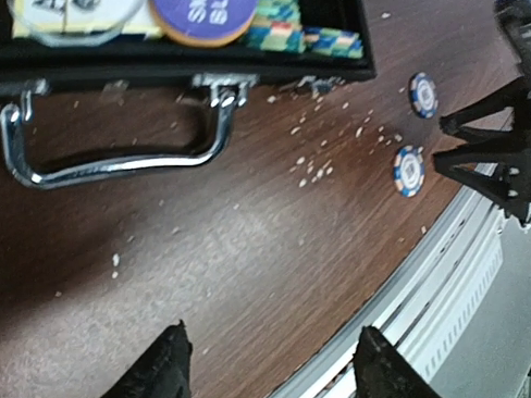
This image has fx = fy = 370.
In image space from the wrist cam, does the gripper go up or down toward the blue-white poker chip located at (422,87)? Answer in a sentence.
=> Go up to aim at the blue-white poker chip located at (422,87).
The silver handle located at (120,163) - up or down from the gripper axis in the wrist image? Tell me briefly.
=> Up, as the camera sees it.
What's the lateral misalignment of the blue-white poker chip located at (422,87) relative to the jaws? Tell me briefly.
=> Something like 132 mm right.
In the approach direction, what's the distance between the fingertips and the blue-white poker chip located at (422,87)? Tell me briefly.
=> Around 236 mm forward.
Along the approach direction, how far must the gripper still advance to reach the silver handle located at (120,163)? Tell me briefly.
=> Something like 71 mm.
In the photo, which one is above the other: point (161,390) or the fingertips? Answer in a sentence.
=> In the photo, the fingertips are above point (161,390).
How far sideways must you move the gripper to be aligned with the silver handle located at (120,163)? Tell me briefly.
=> Should be 66 mm left.
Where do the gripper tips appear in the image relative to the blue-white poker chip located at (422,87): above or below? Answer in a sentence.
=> In the image, the gripper tips are below the blue-white poker chip located at (422,87).
